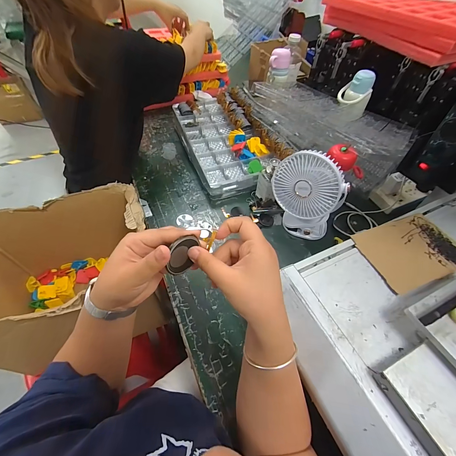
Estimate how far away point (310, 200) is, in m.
0.50
